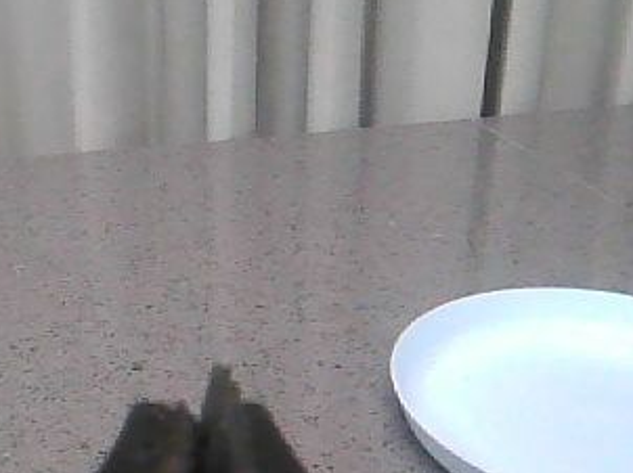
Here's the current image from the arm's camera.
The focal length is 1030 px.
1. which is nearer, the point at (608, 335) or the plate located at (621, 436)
That would be the plate located at (621, 436).
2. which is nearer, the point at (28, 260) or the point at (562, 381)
That would be the point at (562, 381).
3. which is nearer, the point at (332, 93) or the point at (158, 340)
That would be the point at (158, 340).
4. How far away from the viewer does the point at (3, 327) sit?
That's 526 mm.
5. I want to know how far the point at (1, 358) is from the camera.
Roughly 495 mm from the viewpoint.
